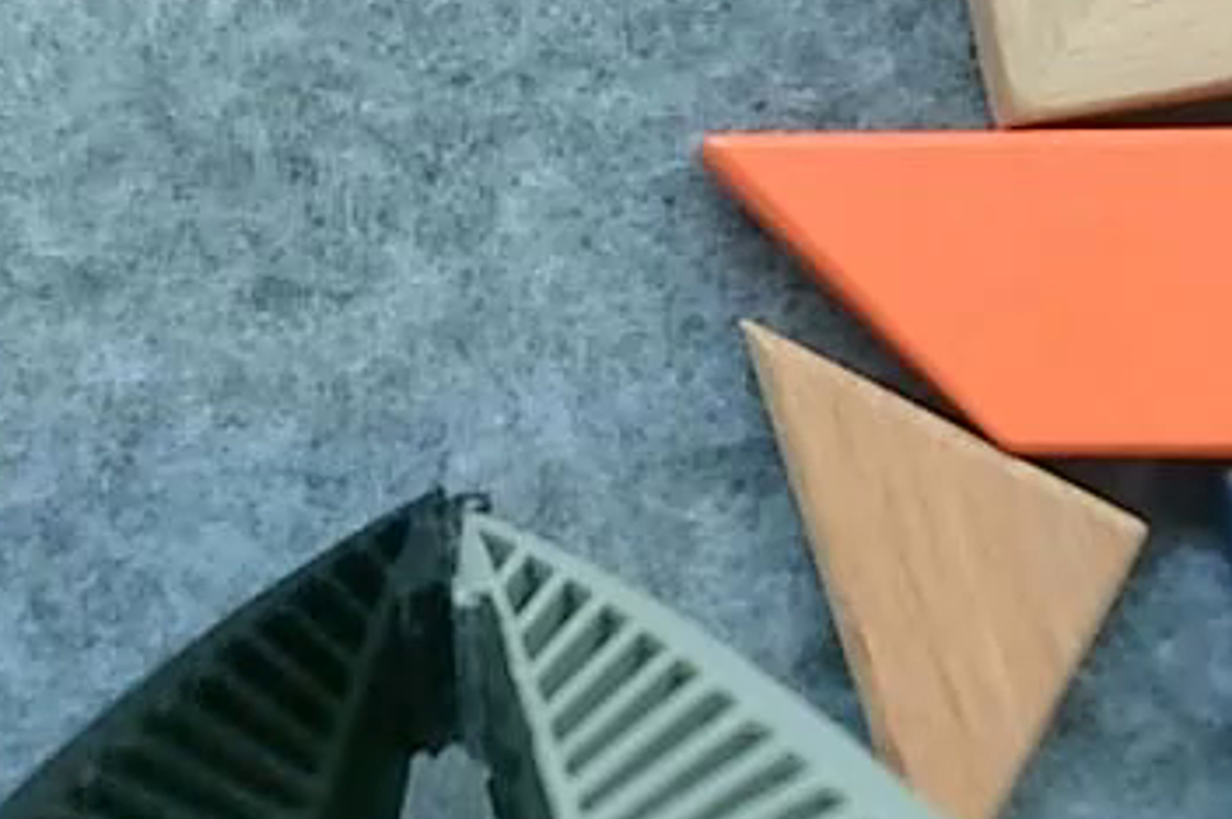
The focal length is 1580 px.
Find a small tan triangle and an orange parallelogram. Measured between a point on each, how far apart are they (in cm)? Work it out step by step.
Small tan triangle: pixel (974, 572), depth ≈ 12.0 cm
Orange parallelogram: pixel (1223, 292), depth ≈ 11.9 cm
Difference across the image ≈ 2.8 cm
Depth difference = 12.0 - 11.9 = 0.1 cm
Distance = sqrt(difference across the image^2 + depth difference^2) = sqrt(2.8^2 + 0.1^2) = 2.8 cm
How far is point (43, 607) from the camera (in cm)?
13.8
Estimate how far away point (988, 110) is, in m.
0.131
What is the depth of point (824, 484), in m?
0.122
